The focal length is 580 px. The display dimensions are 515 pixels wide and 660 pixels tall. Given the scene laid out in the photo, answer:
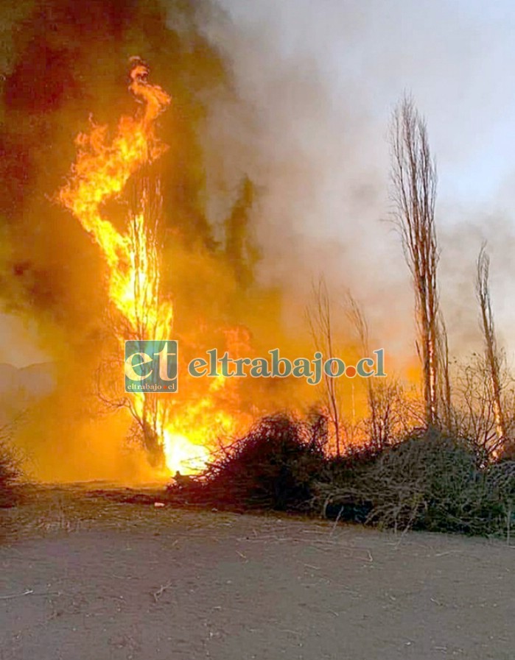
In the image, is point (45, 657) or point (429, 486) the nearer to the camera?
point (45, 657)

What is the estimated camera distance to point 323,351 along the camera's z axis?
15508 millimetres

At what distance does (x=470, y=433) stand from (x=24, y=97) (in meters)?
11.9

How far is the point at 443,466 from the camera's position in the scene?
6.83 meters

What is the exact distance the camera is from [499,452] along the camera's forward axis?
301 inches

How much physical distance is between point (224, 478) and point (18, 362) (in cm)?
898

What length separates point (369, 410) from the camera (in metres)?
10.1

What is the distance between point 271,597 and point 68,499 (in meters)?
4.99

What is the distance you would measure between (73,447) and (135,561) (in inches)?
416

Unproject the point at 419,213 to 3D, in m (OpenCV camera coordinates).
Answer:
(3.75, -2.71, 13.43)

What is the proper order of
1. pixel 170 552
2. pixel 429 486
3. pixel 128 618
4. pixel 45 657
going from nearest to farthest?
pixel 45 657
pixel 128 618
pixel 170 552
pixel 429 486

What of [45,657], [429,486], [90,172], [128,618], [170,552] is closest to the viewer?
[45,657]

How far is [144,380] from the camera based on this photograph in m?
13.6

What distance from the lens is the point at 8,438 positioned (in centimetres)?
1155

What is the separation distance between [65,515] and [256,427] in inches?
111

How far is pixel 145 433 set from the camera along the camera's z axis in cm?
1336

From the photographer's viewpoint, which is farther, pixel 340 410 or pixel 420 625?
pixel 340 410

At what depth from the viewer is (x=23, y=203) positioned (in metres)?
13.6

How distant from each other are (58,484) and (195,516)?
14.1 feet

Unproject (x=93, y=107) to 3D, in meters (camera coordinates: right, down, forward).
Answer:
(-3.71, -5.05, 13.17)

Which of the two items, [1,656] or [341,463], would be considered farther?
[341,463]

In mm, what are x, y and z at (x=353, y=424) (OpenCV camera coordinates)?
(1644, 1619, 9969)

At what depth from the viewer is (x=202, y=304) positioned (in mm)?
13992
